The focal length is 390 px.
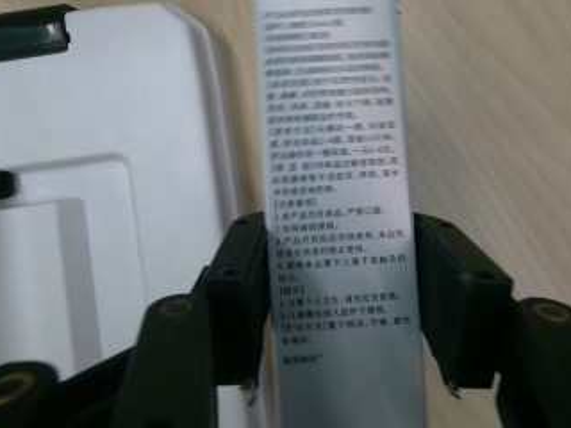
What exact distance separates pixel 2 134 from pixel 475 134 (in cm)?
20.6

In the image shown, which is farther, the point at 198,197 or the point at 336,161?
the point at 198,197

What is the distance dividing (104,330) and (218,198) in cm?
7.2

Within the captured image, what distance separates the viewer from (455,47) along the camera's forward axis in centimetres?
18.2

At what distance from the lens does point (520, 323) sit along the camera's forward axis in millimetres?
63

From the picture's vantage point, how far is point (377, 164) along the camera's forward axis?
0.277 ft

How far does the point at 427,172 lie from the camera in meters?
0.18

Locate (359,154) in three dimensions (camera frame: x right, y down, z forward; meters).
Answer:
(0.016, -0.013, 0.084)

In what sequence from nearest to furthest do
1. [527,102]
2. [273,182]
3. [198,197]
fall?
[273,182], [198,197], [527,102]

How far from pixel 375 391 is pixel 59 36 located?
17.5cm

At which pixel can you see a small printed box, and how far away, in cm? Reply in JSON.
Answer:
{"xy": [334, 179], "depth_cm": 8.4}

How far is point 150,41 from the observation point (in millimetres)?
159

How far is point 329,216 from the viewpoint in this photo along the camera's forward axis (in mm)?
84

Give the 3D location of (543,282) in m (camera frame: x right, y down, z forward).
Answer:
(0.121, 0.032, 0.176)

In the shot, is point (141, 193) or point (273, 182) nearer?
point (273, 182)

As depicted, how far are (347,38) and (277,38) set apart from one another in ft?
0.05

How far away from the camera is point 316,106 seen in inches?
3.35

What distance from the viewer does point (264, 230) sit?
0.297 feet
